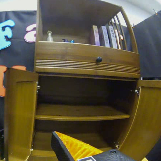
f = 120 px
- How far does the camera sit from pixel (19, 58)? Answer in millimeters. Format: JSON
- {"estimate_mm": 806}
- What is the distance between the camera and pixel (115, 98)? Answer in millimeters. Format: JSON
- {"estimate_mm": 785}
- How much distance separates the camera from pixel (28, 14)? Answer in millimeters. Format: JSON
- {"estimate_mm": 847}
